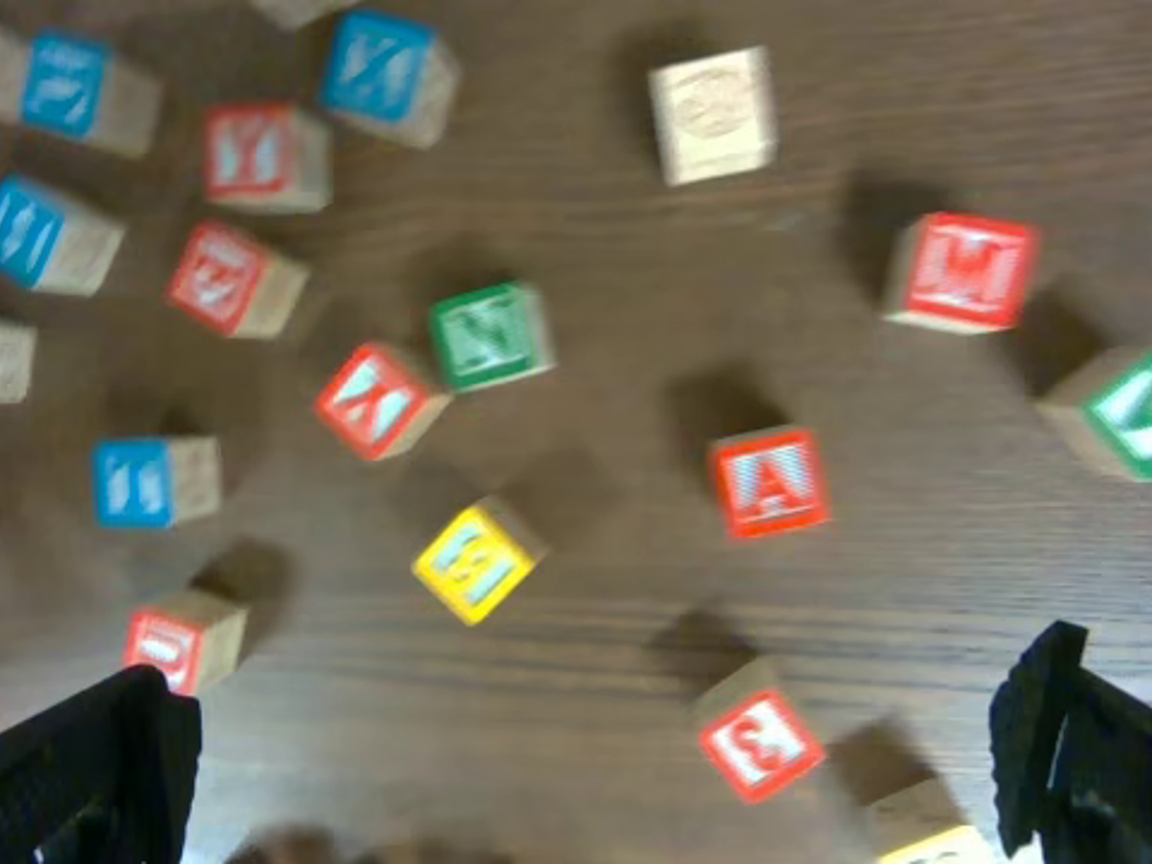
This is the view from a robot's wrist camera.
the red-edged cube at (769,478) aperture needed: 3 cm
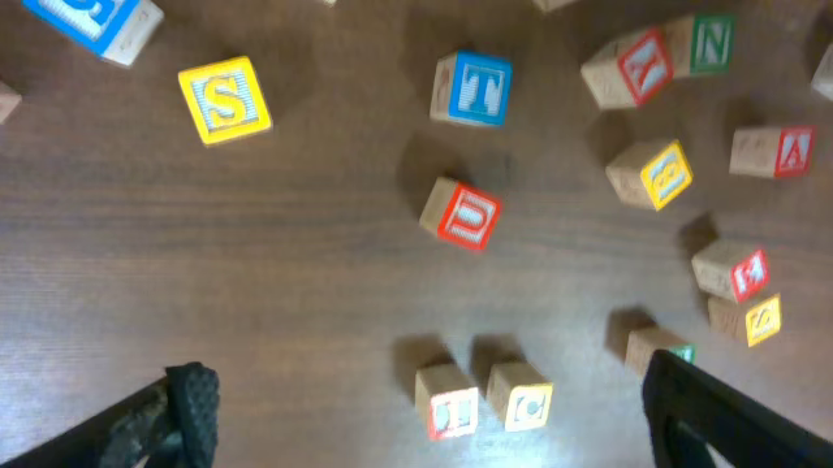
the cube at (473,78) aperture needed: 4 cm
